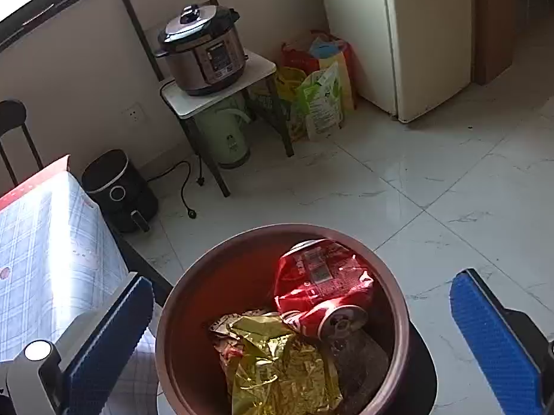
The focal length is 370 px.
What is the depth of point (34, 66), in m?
1.120
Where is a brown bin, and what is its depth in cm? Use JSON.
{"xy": [232, 278], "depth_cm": 42.5}
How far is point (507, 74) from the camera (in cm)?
165.8
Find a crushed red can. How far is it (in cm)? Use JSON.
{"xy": [322, 284], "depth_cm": 34.6}
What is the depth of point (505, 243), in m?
1.043
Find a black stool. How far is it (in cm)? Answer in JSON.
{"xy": [9, 114], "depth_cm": 98.2}
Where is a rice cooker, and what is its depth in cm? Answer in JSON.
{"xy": [202, 49], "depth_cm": 111.1}
